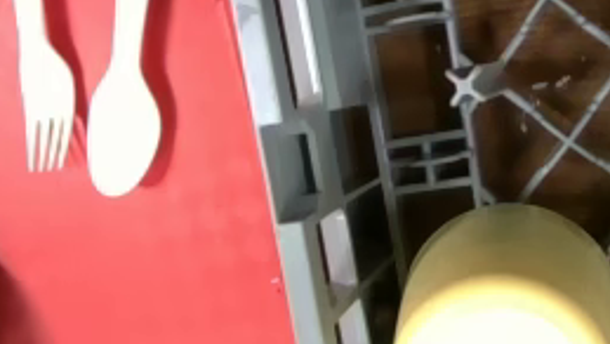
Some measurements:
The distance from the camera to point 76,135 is 35.9 cm.
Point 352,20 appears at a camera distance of 29.0 cm.
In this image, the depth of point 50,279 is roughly 37.7 cm.
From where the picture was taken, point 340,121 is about 26.6 cm away.
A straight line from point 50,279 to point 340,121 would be 18.3 cm long.
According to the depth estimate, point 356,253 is 25.4 cm from the camera.
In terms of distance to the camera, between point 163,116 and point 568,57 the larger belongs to point 163,116.
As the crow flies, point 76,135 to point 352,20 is 14.3 cm.
